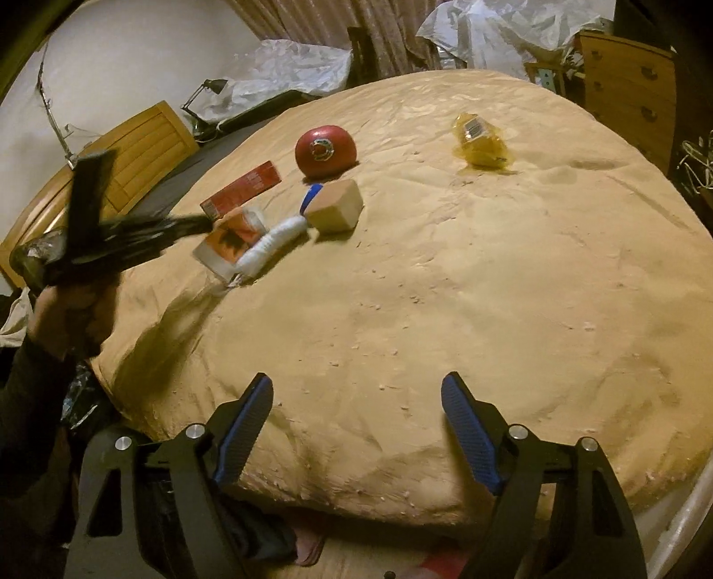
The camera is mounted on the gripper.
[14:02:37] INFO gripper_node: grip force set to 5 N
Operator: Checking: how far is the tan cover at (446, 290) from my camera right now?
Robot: about 164 millimeters
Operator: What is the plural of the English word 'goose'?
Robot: The plural of 'goose' is 'geese'.
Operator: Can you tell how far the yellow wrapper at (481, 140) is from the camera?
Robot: about 206 millimeters
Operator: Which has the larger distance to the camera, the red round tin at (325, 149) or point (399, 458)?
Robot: the red round tin at (325, 149)
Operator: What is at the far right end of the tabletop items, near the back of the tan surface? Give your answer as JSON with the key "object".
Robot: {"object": "crumpled yellow see-through packet"}
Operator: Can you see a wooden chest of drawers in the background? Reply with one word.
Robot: Yes
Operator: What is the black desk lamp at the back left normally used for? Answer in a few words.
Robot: Lighting up a work area
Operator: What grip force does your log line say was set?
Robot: The log line says the grip force was set to 5 N.
